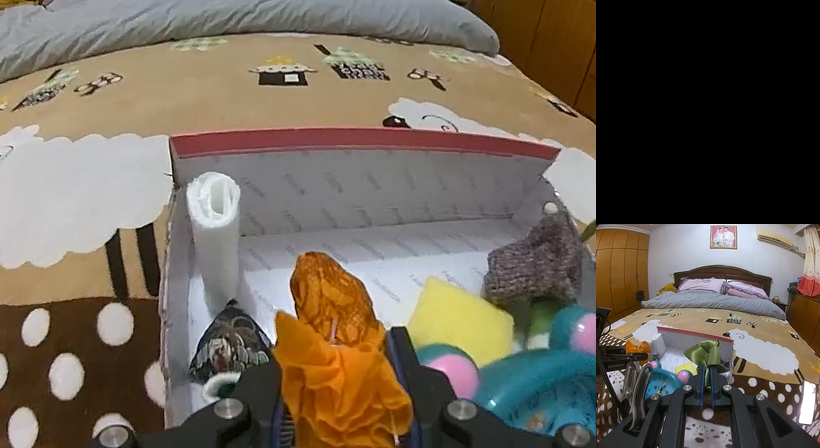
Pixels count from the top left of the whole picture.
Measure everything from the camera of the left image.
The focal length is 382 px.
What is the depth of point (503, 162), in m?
0.258
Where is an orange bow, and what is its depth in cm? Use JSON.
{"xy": [339, 373], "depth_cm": 8.6}
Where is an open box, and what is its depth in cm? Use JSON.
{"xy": [355, 145], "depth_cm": 22.6}
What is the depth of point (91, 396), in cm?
17.0
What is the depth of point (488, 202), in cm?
29.6
